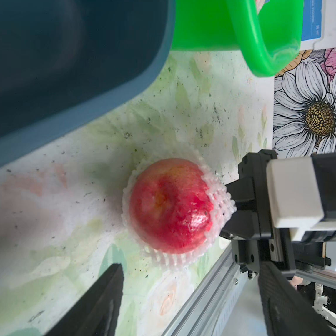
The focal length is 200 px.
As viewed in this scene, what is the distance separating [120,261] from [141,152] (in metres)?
0.082

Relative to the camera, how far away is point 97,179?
0.461 feet

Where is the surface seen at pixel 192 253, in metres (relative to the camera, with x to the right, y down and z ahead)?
(0.017, 0.053, 0.132)

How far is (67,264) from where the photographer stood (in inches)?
5.09

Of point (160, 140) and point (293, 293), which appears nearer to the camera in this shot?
point (293, 293)

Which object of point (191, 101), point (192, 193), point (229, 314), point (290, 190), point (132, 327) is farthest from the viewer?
point (229, 314)

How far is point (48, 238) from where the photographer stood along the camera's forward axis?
12.1cm

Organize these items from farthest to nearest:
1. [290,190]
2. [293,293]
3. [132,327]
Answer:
[132,327]
[290,190]
[293,293]

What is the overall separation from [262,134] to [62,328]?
52.3 centimetres

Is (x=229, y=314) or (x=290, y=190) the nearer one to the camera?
(x=290, y=190)

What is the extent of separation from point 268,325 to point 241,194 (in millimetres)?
102

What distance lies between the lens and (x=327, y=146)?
568mm

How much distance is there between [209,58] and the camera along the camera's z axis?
9.74 inches

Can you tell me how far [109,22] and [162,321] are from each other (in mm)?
240

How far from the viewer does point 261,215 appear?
0.159 metres

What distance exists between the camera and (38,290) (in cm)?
11.9

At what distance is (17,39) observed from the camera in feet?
0.331

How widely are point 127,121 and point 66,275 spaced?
10.2 cm

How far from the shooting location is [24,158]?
0.109 meters

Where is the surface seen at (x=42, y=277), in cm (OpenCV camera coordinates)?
(-6.7, 5.6, 12.0)

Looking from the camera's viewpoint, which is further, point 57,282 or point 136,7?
point 57,282

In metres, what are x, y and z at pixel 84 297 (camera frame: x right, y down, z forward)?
(-0.030, 0.044, 0.078)

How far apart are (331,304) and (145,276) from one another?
1318 mm
